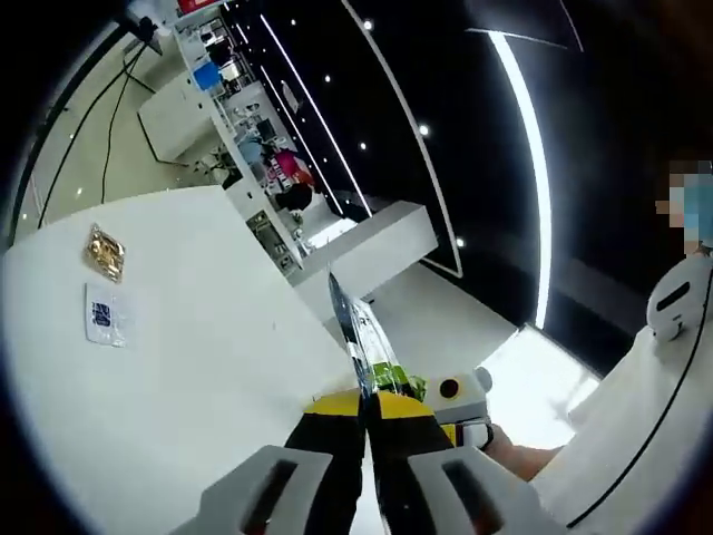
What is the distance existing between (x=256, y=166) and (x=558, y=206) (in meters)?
4.023

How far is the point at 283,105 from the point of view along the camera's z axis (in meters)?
4.655

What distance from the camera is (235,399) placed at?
0.260 meters

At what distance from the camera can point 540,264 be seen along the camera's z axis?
172.1 centimetres

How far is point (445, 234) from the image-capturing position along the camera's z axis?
3.263 m

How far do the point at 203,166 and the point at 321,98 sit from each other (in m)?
2.616

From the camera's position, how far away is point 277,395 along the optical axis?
0.378m

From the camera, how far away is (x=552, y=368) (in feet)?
6.548

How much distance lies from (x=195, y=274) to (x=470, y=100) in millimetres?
2405

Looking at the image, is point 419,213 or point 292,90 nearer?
point 419,213

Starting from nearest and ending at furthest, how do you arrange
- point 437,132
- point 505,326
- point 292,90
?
point 437,132 < point 505,326 < point 292,90

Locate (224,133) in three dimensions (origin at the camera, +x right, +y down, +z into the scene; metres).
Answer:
(-1.596, -1.677, 1.876)

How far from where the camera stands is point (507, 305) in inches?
113.15

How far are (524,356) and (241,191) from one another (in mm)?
3611

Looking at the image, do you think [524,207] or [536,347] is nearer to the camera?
[524,207]

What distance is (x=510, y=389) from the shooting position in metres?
2.110

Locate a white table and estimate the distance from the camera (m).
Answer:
(202,368), 0.236 m

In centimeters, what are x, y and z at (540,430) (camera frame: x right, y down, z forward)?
(179.9, 152.7, 156.6)
